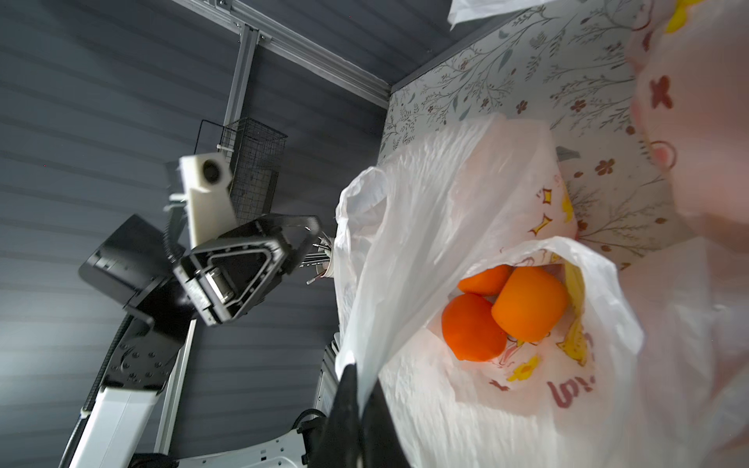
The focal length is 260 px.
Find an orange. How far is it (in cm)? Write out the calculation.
Pixel: (531, 303)
Opposite edges: (512, 335), (549, 274)
Size in pixels = √((549 - 512)² + (335 - 274)²) = 71 px
Physical size ≈ 6.9 cm
Depth = focal length × physical size / size in pixels = 260 × 6.9 / 71 = 25.3 cm
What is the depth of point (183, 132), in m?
0.591
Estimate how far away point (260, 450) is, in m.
0.428
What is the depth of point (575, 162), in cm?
29.8
